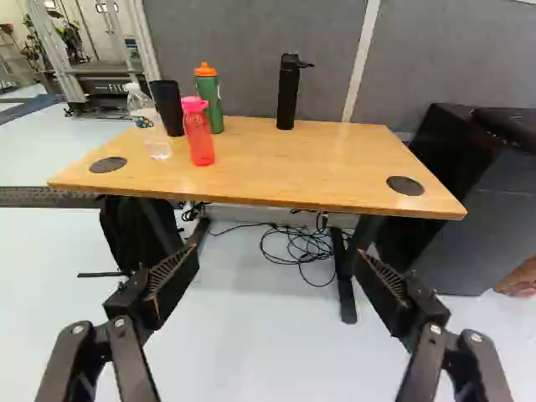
> Is the pink bottle @ (196, 121) or is the black cup @ (164, 90) the farther one from the camera?
A: the black cup B: the pink bottle
A
> Hey, how wide's the pink bottle @ (196, 121)?
A: 3.8 centimetres B: 6.5 centimetres
B
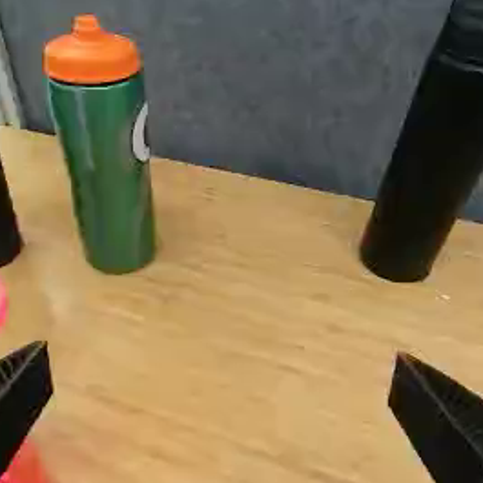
> Hey, how wide's the orange lid @ (90, 55)?
A: 12.4 centimetres B: 6.7 centimetres C: 1.9 centimetres D: 3.6 centimetres
B
